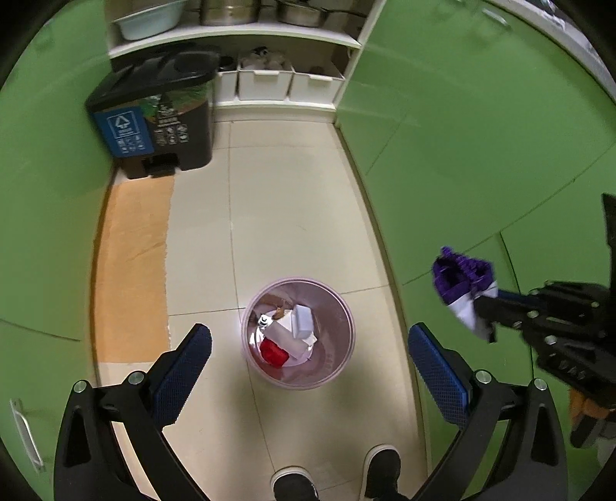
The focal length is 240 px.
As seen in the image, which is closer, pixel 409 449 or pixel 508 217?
pixel 508 217

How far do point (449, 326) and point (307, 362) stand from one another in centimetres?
35.8

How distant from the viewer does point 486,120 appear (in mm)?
296

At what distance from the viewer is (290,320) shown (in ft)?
1.878

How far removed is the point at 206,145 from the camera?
0.675 m

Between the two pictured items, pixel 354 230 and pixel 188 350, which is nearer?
pixel 188 350

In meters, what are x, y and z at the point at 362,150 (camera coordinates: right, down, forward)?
(0.186, -0.391, 0.770)

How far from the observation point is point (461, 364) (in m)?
0.071

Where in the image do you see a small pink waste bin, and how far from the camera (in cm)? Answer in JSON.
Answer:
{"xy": [328, 353], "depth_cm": 50.6}

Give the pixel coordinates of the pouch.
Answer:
(462,281)

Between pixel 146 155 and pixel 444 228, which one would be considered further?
pixel 146 155

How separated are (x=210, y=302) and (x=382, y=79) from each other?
0.844 m

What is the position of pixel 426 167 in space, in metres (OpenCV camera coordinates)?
(0.282, -0.226, 0.494)

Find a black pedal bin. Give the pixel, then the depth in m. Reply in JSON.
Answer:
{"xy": [154, 112], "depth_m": 0.443}

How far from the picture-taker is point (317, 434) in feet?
1.695

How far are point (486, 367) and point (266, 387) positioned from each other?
52.9 cm

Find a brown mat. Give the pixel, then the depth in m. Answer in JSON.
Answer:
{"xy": [133, 266], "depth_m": 0.560}

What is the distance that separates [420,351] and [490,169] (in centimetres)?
42.5

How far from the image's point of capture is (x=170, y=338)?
52.5 centimetres

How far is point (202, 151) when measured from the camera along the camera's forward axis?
679 millimetres

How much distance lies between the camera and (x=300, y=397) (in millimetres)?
550
